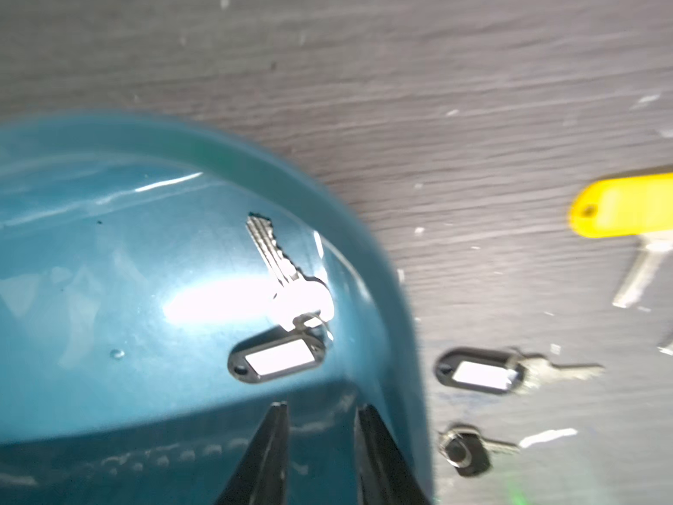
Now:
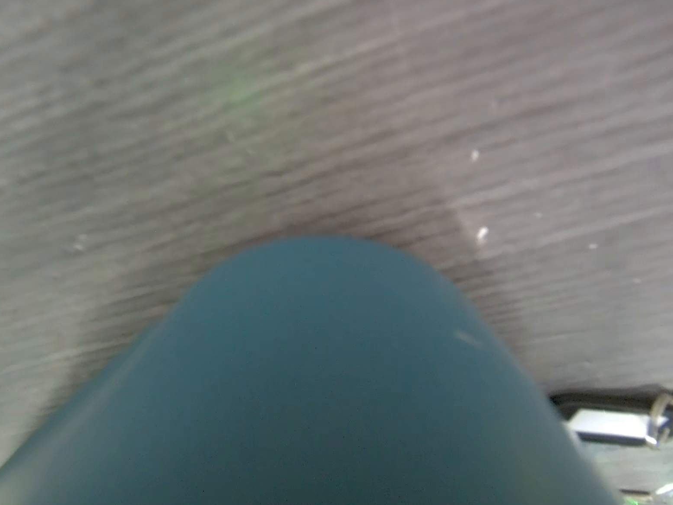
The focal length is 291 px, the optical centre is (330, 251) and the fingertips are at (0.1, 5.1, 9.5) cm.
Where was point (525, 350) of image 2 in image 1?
[439, 313]
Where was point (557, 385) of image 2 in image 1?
[454, 342]
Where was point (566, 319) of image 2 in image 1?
[462, 293]
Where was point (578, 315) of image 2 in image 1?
[468, 291]
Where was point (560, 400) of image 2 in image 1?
[453, 353]
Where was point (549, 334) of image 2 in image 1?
[454, 302]
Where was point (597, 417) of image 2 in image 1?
[474, 369]
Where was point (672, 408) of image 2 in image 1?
[519, 365]
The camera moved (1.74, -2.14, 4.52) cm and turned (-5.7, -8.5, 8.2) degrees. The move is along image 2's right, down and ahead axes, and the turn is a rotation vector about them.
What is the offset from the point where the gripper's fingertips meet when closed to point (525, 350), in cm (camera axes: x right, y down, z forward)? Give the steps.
In image 1: (439, 313)
Lens distortion: small
Without the rotation = (439, 313) rotated by (5.7, 8.5, -8.2) degrees = (496, 266)
Parallax in y = 266 - 350 = -84 px
Pixels from centre = 266 - 251 = 15 px
Depth = (focal length * move down - pixels from centre * move ahead) / parallax = (291 * (-2.14) - 15 * 4.52) / (-84) = (-622.74 - 67.8) / (-84) = -690.54 / (-84) = 8.2 cm
Right of the camera: about 5.5 cm
Down from the camera: about 2.6 cm
Offset = (right, down, depth) - fingertips = (5.5, 2.6, 8.2) - (0.1, 5.1, 9.5) = (5.4, -2.5, -1.3) cm
Would the fingertips close on that exact spot? no
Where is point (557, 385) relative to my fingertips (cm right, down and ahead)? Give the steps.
In image 1: (454, 342)
Lens distortion: small
Without the rotation = (454, 342) rotated by (5.7, 8.5, -8.2) degrees = (516, 295)
Parallax in y = 295 - 385 = -90 px
Pixels from centre = 295 - 251 = 44 px
Depth = (focal length * move down - pixels from centre * move ahead) / parallax = (291 * (-2.14) - 44 * 4.52) / (-90) = (-622.74 - 198.88) / (-90) = -821.62 / (-90) = 9.1 cm
Right of the camera: about 7.1 cm
Down from the camera: about 3.9 cm
Offset = (right, down, depth) - fingertips = (7.1, 3.9, 9.1) - (0.1, 5.1, 9.5) = (7.0, -1.2, -0.4) cm
Would the fingertips close on that exact spot? no
